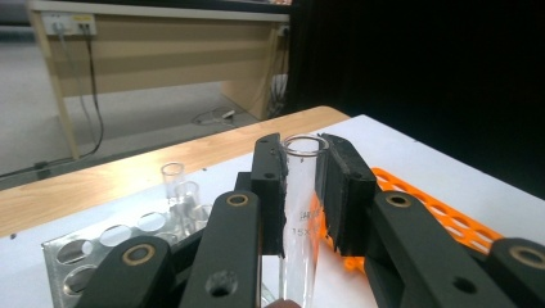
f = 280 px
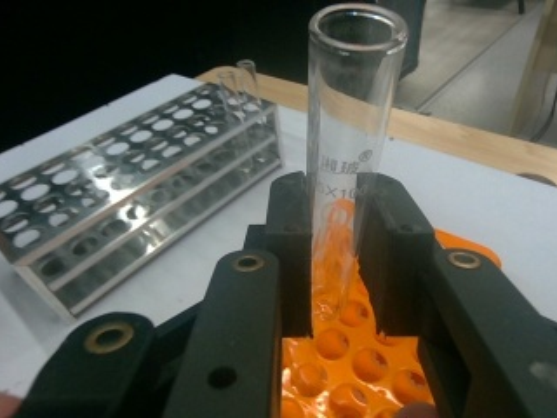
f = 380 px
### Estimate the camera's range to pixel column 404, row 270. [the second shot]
8 centimeters.

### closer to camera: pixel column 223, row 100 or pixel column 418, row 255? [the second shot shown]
Pixel column 418, row 255.

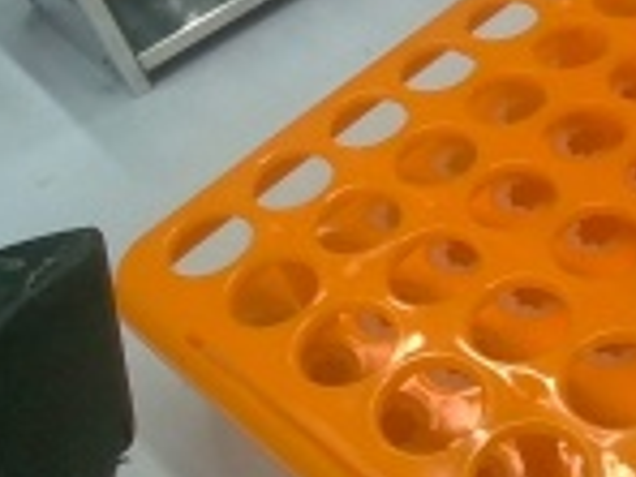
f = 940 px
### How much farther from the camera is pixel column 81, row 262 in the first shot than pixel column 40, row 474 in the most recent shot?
9 centimeters.

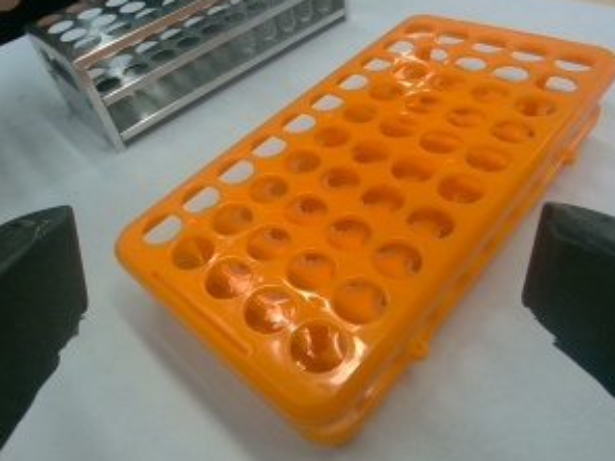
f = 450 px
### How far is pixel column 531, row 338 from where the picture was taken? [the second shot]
5 centimeters.

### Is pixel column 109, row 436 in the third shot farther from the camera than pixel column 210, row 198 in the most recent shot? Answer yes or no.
No.

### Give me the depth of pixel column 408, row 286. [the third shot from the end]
8 centimeters.

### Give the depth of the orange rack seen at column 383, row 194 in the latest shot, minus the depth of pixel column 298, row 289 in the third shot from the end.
12 centimeters.

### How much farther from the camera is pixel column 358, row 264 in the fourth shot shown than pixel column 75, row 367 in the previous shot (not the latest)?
8 centimeters.

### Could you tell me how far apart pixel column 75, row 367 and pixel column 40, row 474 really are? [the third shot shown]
1 centimeter.

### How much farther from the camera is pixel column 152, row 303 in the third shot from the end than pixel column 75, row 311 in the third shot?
21 centimeters.

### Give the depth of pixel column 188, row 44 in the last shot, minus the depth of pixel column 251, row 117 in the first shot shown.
-171 centimeters.

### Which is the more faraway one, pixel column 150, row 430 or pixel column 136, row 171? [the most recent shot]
Pixel column 136, row 171.

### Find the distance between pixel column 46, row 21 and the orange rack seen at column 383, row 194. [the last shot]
29 centimeters.

